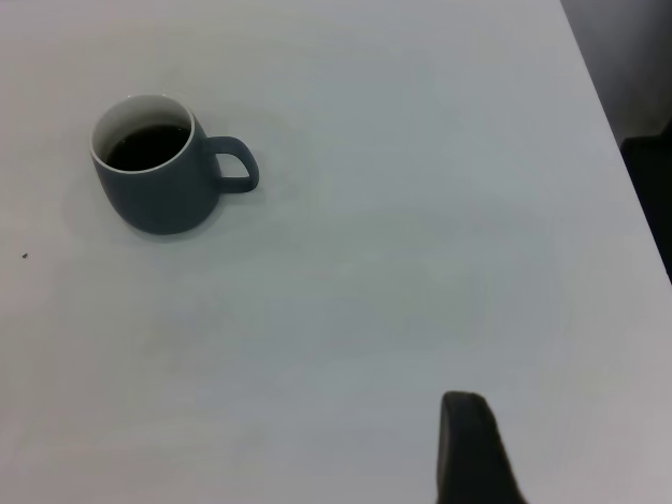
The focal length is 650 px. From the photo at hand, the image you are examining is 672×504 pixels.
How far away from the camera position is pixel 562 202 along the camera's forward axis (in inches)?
22.36

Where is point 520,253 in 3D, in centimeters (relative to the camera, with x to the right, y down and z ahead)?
(15.2, 0.1, 54.3)

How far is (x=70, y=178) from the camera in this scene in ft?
1.928

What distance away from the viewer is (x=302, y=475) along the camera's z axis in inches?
17.81

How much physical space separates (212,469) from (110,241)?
0.706 feet

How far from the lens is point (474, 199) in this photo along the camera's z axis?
57.1 centimetres

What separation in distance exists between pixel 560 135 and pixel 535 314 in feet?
0.616

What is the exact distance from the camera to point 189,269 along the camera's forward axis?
1.768 ft

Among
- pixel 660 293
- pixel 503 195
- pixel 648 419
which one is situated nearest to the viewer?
pixel 648 419

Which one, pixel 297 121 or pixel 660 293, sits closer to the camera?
pixel 660 293

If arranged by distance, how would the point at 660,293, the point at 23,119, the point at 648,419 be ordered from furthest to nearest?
the point at 23,119 > the point at 660,293 > the point at 648,419

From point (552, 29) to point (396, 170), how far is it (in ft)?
0.802

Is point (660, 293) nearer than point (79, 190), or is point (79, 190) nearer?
point (660, 293)

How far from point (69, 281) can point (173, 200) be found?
0.109 meters

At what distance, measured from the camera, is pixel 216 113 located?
2.058 feet

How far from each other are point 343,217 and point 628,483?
0.954 feet

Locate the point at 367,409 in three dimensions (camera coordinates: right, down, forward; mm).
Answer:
(23, 115, 475)

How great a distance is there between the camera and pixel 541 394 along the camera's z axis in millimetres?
480

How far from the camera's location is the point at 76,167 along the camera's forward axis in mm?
595

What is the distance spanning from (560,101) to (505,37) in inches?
3.85

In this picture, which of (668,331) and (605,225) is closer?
(668,331)

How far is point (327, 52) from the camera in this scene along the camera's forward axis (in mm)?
668

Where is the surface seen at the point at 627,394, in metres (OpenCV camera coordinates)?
(0.211, 0.104, 0.480)
